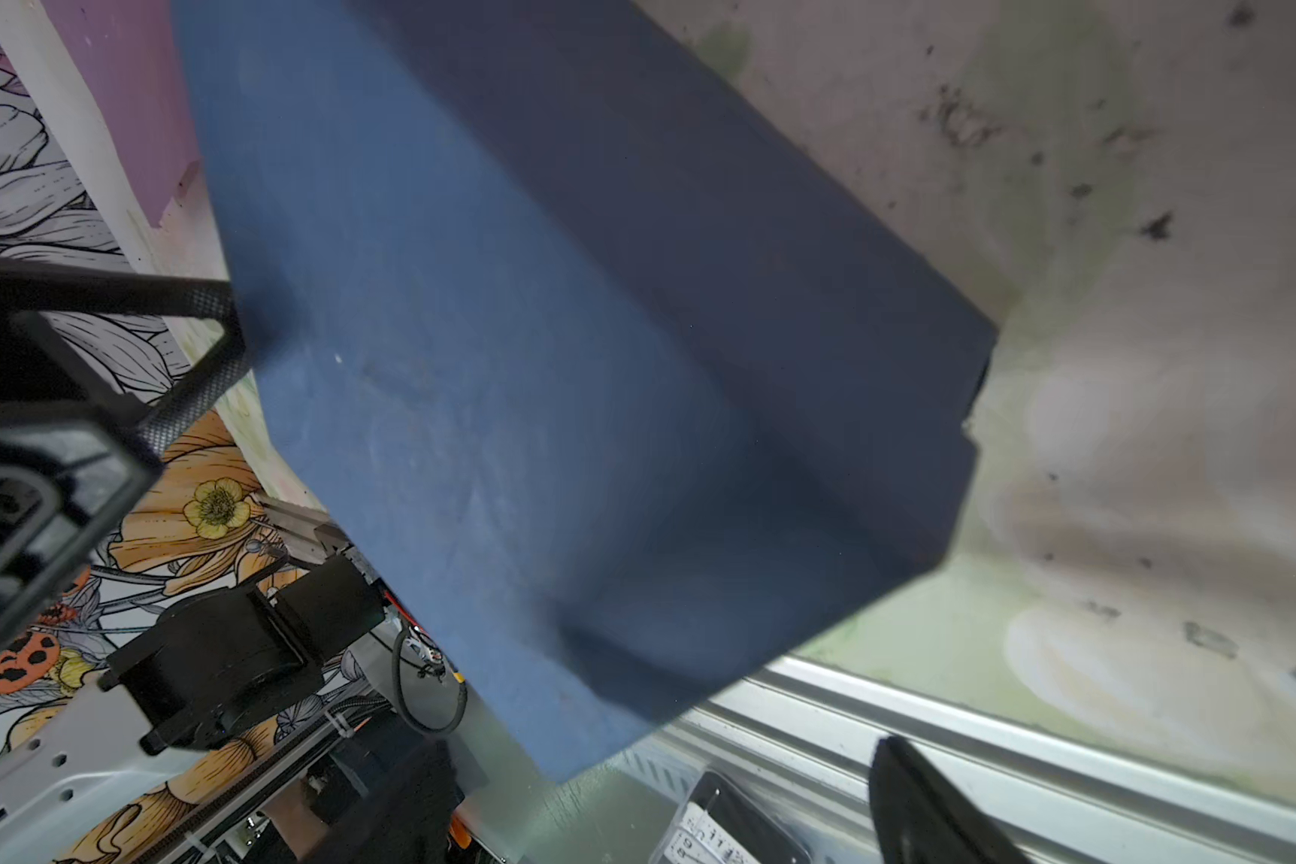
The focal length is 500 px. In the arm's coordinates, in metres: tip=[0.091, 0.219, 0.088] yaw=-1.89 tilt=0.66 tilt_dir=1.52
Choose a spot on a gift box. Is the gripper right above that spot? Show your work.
Gift box: pixel (579, 351)
Spot straight below the gripper: (817, 533)
Error right in the picture ≈ -0.022 m
Error up in the picture ≈ 0.066 m
Picture right, in the arm's axes = (cos(yaw), sin(yaw)) = (cos(-1.89), sin(-1.89)) = (-0.314, -0.949)
Picture up, in the arm's axes = (-sin(yaw), cos(yaw)) = (0.949, -0.314)
Move = error right · picture right + error up · picture up = -0.022 · (-0.314, -0.949) + 0.066 · (0.949, -0.314) = (0.070, 0.000) m
Target = tip + move = (0.091, 0.219) + (0.070, 0.000) = (0.161, 0.219) m
Length of the move = √(0.070² + 0.000²) = 0.070 m
Lined up (within 0.02 m)? 0.070 ≥ 0.02, so no
